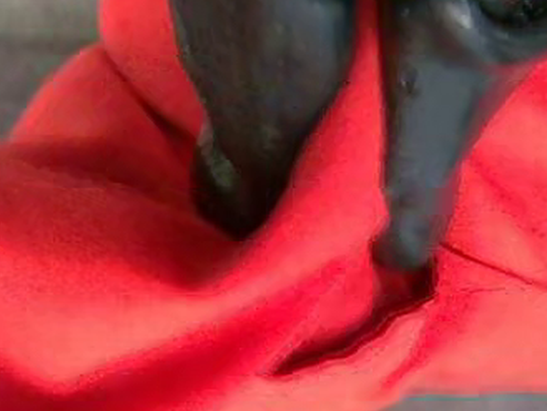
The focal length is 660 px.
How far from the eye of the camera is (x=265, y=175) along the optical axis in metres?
0.065

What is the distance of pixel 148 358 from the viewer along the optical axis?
0.067 m

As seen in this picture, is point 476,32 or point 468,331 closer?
point 476,32

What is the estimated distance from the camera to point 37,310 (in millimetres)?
69

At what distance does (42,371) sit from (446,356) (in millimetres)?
59

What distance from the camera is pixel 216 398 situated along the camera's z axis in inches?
2.63

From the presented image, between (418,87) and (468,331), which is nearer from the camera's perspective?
(418,87)

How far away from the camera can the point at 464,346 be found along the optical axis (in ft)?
0.326

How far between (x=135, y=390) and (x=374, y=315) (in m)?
0.031

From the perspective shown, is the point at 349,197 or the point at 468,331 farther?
the point at 468,331

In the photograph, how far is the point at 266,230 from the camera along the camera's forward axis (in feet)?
0.217

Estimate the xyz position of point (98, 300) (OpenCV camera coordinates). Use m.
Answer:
(-0.018, 0.010, 0.067)

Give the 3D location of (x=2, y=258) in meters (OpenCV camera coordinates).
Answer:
(-0.028, 0.006, 0.071)

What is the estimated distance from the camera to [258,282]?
6.4 centimetres

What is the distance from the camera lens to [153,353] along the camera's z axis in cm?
6.7

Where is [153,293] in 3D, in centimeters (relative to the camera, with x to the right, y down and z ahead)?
(-1.2, 0.9, 6.6)

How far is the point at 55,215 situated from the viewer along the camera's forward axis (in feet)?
0.238

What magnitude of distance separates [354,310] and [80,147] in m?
0.048

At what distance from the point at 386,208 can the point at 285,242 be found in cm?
1.1

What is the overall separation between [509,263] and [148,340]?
56 millimetres
